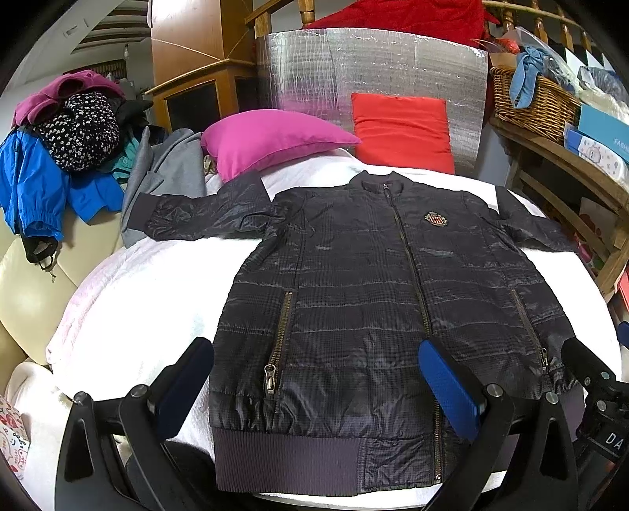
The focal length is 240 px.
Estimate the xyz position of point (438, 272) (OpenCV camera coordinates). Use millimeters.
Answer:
(180, 4, 316)

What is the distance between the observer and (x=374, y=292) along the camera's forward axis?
301 millimetres

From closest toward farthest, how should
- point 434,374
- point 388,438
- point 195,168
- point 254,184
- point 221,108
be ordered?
point 434,374 → point 388,438 → point 254,184 → point 195,168 → point 221,108

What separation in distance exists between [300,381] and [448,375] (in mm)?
169

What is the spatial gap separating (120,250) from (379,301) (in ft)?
2.071

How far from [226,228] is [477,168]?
117.8 cm

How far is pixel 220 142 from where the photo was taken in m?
0.525

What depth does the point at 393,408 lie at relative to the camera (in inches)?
7.47

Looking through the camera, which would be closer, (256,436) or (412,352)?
(256,436)

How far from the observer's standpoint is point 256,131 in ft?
1.695

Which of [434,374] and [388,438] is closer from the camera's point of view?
[434,374]

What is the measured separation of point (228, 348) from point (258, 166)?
1.508ft

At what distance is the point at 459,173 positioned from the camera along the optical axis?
940 mm

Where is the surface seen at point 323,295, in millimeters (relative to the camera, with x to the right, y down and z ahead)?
(12, 32, 310)

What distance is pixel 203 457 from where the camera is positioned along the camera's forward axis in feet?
0.580

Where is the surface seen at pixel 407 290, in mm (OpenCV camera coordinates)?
(122, 27, 297)

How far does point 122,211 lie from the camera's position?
502 millimetres

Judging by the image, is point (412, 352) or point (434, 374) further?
point (412, 352)

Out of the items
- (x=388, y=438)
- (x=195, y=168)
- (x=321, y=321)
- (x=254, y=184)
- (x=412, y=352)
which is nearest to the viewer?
(x=388, y=438)

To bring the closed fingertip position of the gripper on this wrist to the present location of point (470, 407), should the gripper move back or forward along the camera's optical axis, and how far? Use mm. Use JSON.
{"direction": "back", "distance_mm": 73}

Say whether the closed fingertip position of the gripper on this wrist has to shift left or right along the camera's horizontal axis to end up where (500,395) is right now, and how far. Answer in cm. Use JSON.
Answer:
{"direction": "right", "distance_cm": 6.6}

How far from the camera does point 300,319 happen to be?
284 millimetres

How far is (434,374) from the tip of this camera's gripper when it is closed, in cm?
6.8

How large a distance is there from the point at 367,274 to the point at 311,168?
1.383ft

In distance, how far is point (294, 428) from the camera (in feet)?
0.616

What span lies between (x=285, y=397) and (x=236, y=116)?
702mm

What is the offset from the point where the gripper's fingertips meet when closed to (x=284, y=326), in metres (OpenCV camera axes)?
(-0.035, 0.032, 0.148)
